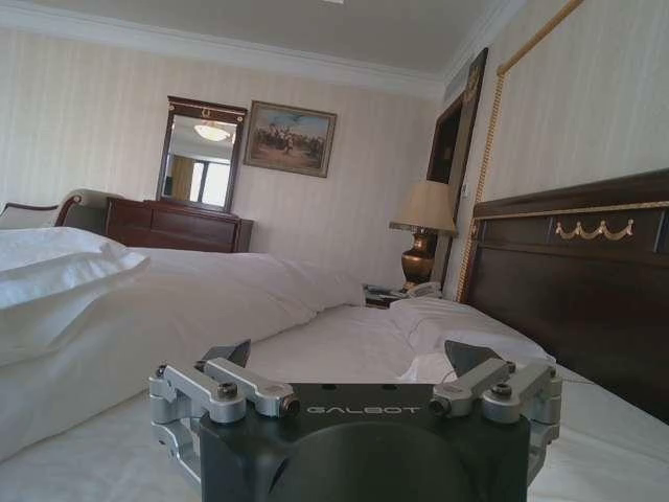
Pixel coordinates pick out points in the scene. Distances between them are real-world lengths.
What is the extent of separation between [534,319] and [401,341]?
0.461 metres

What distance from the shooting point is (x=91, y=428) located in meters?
0.590

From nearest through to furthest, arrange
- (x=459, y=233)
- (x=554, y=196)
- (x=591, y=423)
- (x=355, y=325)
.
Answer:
1. (x=591, y=423)
2. (x=554, y=196)
3. (x=355, y=325)
4. (x=459, y=233)

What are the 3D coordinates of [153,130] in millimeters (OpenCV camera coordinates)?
(-1647, -1151, 3799)

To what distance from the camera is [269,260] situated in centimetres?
128.9

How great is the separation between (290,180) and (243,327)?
2.916 metres

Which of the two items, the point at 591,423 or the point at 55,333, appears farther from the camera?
the point at 591,423

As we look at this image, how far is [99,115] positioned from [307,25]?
2122mm

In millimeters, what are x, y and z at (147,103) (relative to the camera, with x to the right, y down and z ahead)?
(-1692, -1401, 3785)

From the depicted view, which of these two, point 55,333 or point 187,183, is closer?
point 55,333

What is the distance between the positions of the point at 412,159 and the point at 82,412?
3.555 metres

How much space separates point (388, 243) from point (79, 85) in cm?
322.8

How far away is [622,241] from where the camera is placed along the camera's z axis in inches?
40.41

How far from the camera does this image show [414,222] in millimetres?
2437

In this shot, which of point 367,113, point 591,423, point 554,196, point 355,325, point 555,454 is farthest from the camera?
point 367,113

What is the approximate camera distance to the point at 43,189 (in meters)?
3.842

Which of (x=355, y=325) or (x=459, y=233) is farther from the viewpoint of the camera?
(x=459, y=233)

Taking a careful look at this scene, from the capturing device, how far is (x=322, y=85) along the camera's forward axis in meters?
3.756

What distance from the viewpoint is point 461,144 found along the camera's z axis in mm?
2767

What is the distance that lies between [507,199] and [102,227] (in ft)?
10.682

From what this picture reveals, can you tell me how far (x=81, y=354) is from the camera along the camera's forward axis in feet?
1.966

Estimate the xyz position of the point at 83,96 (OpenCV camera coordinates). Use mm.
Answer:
(-2301, -1463, 3785)

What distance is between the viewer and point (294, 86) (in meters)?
3.761
